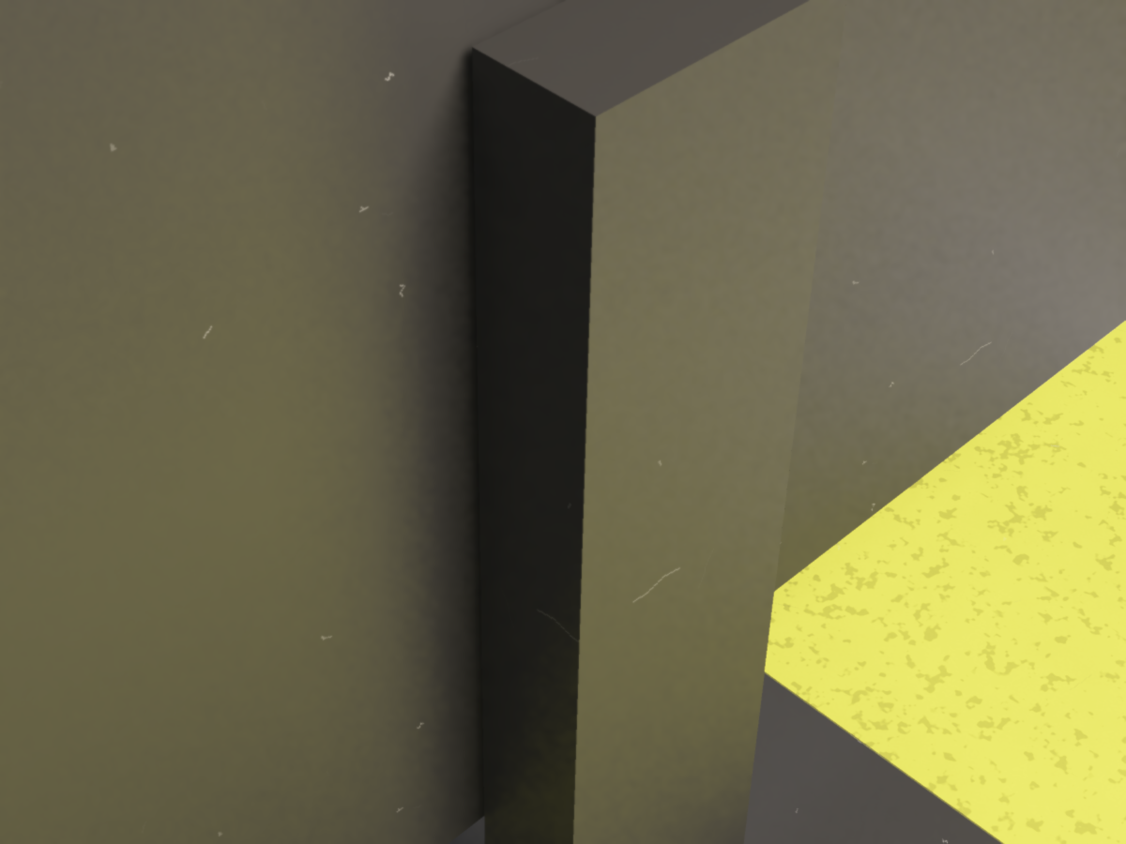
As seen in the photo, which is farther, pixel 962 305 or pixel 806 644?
pixel 806 644

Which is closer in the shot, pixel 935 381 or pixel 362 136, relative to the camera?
pixel 362 136

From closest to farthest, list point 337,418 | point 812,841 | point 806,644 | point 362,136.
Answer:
point 362,136 → point 337,418 → point 812,841 → point 806,644

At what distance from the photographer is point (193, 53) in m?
0.259

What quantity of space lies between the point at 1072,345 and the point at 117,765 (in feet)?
0.965

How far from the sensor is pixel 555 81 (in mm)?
289

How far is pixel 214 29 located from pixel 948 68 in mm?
189

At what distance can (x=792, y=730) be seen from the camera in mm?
549

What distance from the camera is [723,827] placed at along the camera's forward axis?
0.442 m

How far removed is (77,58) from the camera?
0.808 feet

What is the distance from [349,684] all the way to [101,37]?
14.5 cm

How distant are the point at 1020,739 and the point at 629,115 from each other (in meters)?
0.324

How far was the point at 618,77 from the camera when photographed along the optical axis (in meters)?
0.290

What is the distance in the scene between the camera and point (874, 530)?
62.1 cm

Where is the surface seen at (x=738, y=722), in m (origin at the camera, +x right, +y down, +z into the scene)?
(0.036, 0.062, 0.420)

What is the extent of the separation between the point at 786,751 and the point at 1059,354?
0.415 ft

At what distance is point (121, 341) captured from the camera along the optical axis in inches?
10.84

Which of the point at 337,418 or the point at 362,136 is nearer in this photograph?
the point at 362,136

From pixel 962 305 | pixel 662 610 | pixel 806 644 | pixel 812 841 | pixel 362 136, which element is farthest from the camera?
pixel 806 644

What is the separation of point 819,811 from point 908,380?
5.10 inches

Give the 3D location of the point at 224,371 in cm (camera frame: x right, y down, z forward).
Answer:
(-4.8, -0.7, 29.3)

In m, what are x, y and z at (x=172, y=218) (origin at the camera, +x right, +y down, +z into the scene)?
(-0.052, -0.027, 0.271)

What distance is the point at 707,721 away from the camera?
16.08 inches
